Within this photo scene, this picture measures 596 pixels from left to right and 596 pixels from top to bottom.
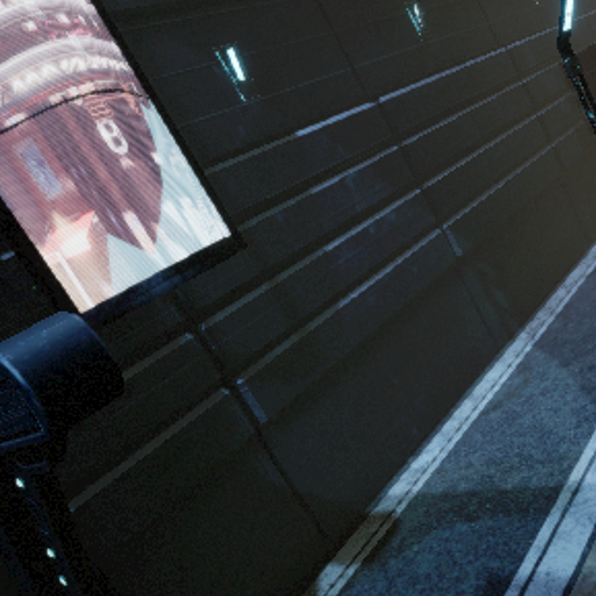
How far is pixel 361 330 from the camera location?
37.5 ft

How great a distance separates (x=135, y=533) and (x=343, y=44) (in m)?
9.58

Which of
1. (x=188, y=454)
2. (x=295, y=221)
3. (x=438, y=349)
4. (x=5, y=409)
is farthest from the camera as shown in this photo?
(x=438, y=349)

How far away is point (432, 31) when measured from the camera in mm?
15203

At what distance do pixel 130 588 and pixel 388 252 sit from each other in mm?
6838

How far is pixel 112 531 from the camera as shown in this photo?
8.36 meters

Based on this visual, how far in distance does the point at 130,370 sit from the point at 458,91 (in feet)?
32.9

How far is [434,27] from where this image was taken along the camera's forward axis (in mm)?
15296

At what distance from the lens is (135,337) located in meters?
9.11

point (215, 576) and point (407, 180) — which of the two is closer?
point (215, 576)

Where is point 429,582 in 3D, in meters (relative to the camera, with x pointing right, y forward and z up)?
(1.67, 8.06, -3.59)

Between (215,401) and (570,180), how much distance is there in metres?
13.0

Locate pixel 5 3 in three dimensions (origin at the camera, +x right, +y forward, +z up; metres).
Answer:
(-3.48, 9.26, 3.64)

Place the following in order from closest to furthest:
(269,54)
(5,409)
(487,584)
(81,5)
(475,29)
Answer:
(5,409) → (487,584) → (81,5) → (269,54) → (475,29)

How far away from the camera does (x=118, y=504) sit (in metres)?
8.48

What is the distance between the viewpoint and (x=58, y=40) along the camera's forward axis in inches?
385

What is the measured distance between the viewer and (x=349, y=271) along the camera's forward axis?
456 inches

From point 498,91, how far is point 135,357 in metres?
11.8

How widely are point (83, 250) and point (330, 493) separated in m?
5.06

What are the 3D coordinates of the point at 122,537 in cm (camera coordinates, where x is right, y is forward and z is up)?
(-199, 841, -286)

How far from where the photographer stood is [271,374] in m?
10.2

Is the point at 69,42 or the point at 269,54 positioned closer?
the point at 69,42
